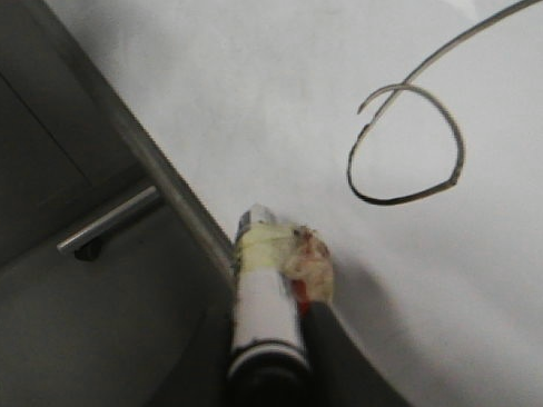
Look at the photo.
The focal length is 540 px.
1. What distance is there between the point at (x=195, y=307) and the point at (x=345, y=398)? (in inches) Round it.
47 inches
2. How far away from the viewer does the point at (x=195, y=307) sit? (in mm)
1243 millimetres
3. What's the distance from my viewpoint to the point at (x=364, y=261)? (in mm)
223 millimetres
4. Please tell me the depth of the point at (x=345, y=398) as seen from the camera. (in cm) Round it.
8 centimetres
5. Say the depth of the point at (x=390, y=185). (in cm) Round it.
21 centimetres
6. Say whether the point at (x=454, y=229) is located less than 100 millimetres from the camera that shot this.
nope
